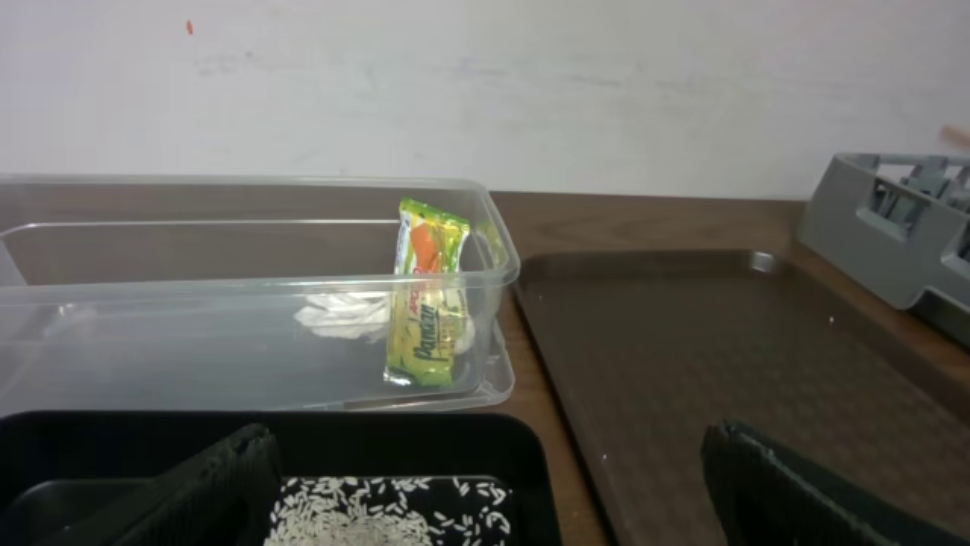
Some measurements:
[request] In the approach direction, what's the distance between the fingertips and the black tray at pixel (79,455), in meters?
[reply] about 0.105 meters
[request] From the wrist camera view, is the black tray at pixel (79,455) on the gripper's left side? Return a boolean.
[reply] true
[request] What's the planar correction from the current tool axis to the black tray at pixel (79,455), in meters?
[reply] left by 0.202 meters and down by 0.114 meters
